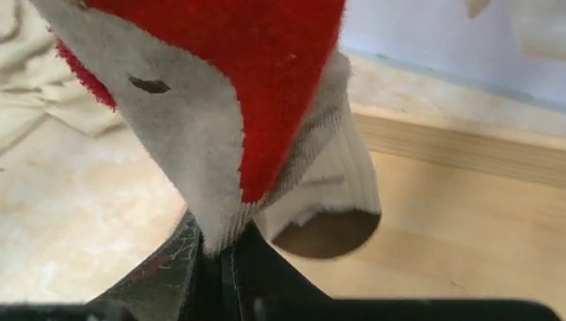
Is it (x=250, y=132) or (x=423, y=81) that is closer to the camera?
(x=250, y=132)

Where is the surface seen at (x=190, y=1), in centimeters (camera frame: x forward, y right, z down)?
(6.1, -1.1, -1.9)

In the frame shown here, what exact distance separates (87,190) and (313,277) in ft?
0.83

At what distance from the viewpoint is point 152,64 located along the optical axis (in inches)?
2.78

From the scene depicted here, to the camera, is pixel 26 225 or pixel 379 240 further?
pixel 26 225

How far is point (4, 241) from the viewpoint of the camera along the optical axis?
48.8 cm

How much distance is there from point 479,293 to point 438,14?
0.30 m

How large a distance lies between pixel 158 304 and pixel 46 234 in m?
0.47

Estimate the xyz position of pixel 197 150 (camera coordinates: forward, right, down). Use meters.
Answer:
(0.086, -0.015, -0.002)

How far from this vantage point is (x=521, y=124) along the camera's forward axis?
1.742 ft

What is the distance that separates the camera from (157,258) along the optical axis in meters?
0.10

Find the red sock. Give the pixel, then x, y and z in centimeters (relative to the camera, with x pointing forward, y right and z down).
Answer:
(254, 4), at (6.2, -0.4, -1.9)

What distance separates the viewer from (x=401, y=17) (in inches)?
23.13

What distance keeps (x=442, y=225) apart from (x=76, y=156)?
0.38m

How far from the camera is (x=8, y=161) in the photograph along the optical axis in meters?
0.56

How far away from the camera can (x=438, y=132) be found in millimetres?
472

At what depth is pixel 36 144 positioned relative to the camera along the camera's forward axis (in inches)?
22.52
